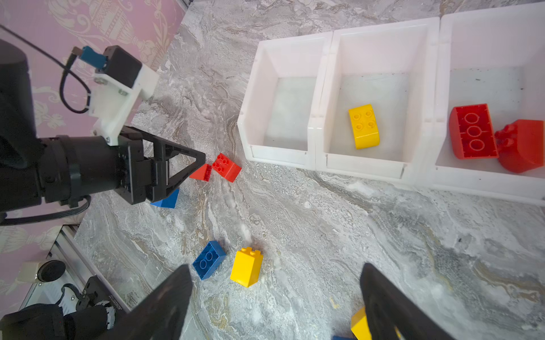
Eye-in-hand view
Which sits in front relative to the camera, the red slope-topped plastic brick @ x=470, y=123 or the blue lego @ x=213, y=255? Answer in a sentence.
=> The red slope-topped plastic brick is nearer the lens.
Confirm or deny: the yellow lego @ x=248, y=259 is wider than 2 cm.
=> yes
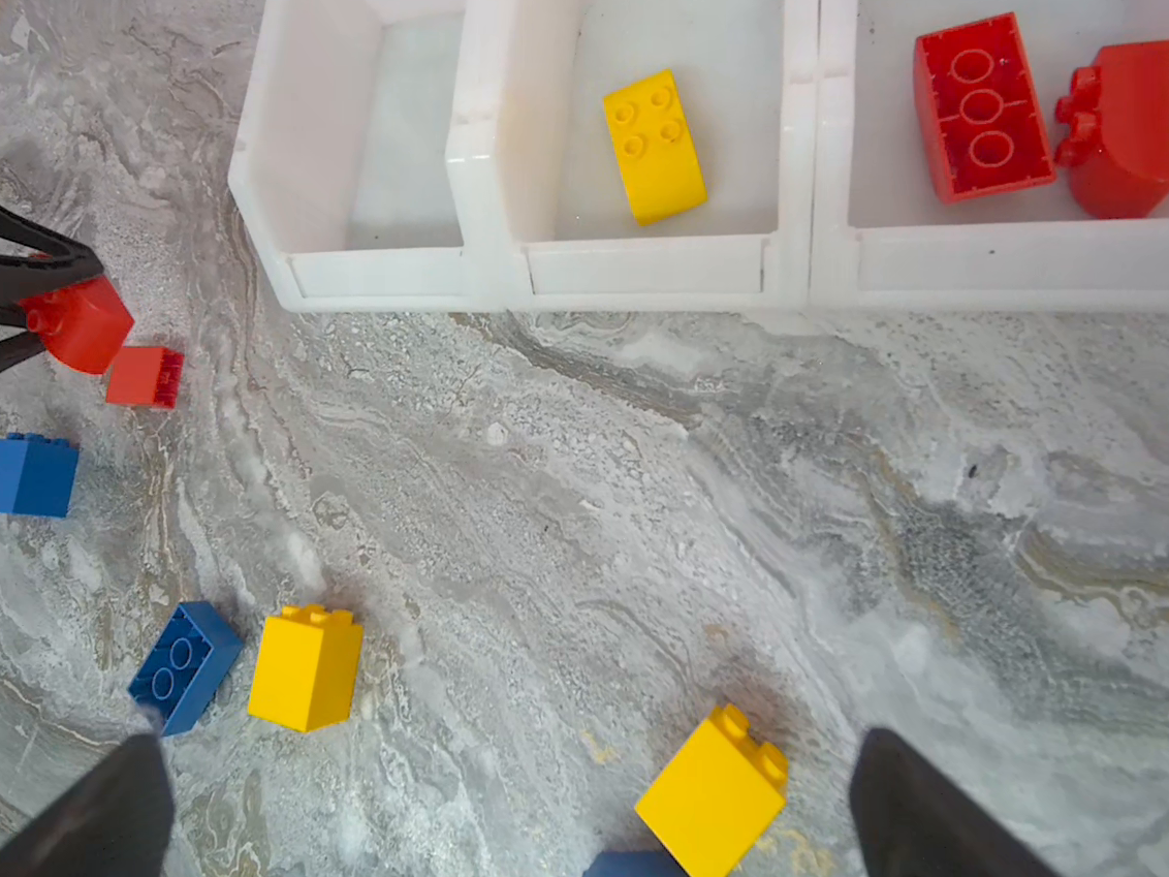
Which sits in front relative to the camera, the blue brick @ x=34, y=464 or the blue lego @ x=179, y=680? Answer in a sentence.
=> The blue lego is nearer the lens.
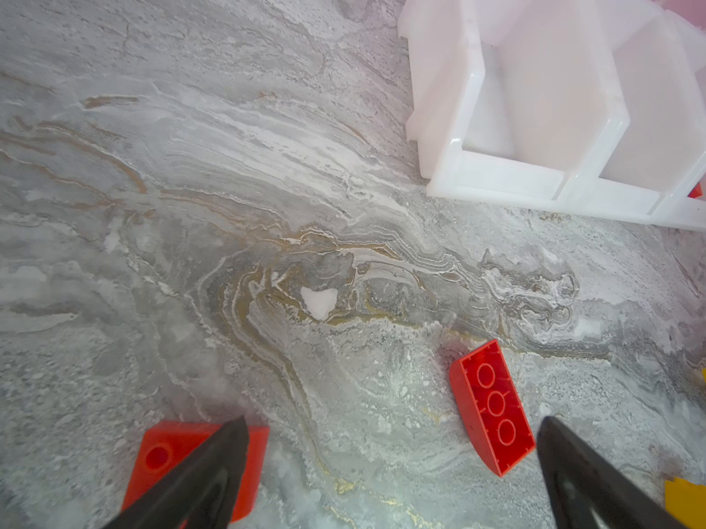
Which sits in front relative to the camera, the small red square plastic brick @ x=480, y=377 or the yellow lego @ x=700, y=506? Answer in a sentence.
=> The small red square plastic brick is nearer the lens.
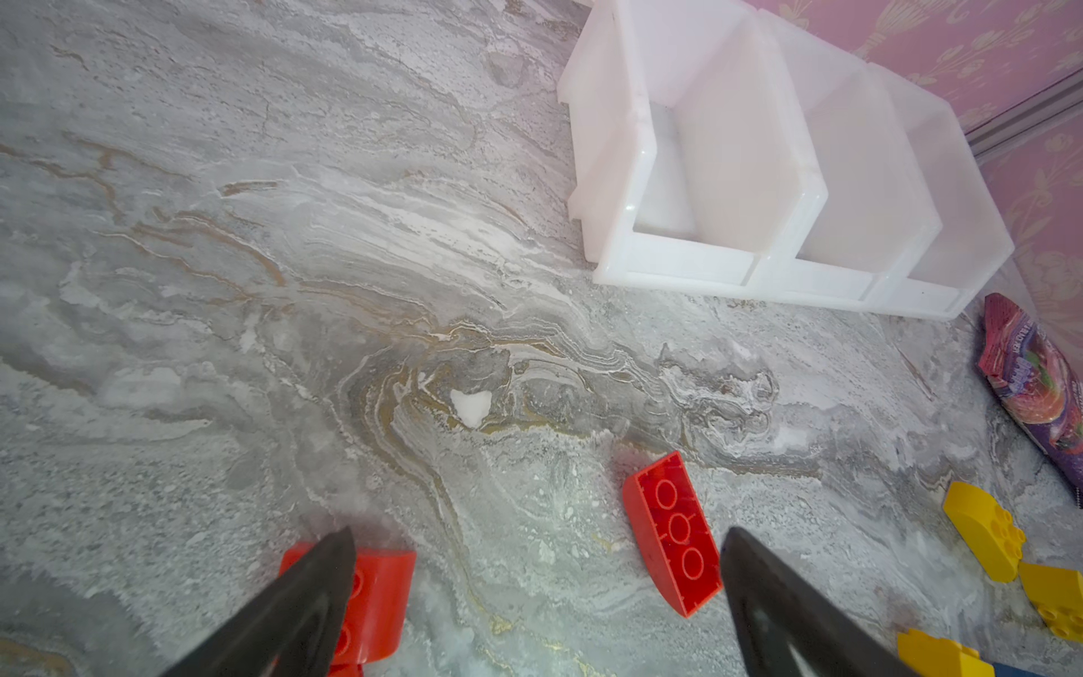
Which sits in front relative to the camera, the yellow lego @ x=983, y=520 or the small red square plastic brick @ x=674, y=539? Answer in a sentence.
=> The small red square plastic brick is nearer the lens.
